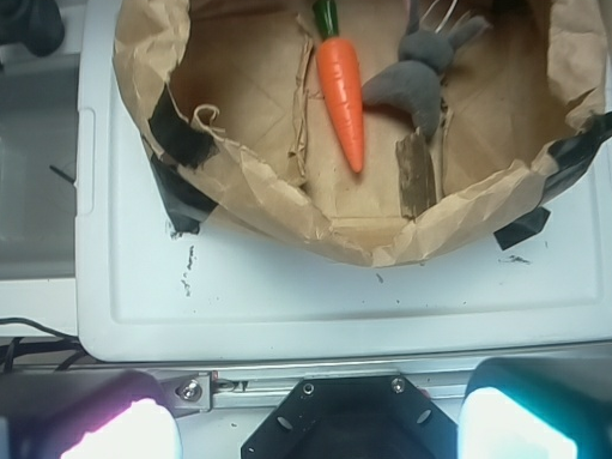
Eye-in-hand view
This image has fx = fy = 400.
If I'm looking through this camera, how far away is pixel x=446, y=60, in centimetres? approximately 26.3 centimetres
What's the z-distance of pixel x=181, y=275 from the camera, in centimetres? approximately 28.4 centimetres
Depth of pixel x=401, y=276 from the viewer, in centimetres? approximately 28.0 centimetres
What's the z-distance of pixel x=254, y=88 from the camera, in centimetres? approximately 29.4 centimetres
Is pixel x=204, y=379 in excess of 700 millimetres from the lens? no
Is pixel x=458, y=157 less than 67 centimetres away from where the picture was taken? yes
